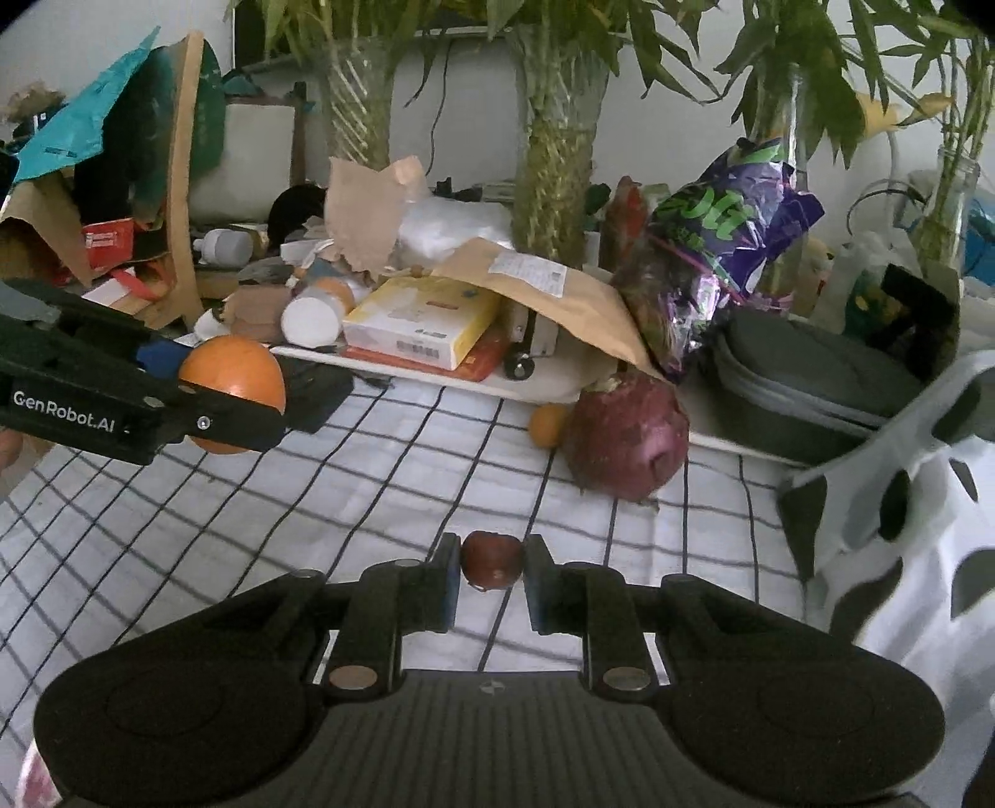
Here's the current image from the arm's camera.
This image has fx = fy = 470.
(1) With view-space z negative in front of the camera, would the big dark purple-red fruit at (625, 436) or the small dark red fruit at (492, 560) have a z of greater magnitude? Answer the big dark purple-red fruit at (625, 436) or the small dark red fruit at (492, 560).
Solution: the big dark purple-red fruit
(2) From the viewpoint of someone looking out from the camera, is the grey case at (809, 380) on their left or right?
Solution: right
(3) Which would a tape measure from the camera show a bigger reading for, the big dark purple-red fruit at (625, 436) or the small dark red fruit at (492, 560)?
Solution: the big dark purple-red fruit
